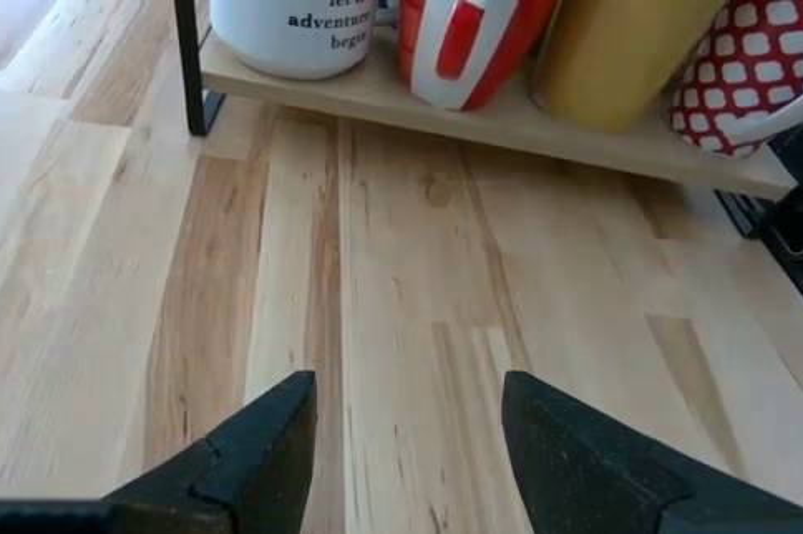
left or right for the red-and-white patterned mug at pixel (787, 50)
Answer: right
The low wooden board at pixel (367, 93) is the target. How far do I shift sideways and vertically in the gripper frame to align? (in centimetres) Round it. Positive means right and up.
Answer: (-1, 6)
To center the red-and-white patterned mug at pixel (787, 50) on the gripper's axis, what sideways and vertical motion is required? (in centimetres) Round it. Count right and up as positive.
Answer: (23, 9)
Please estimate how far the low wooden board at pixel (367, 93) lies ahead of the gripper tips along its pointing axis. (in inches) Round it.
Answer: 10
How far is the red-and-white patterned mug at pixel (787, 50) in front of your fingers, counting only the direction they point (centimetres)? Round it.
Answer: 24
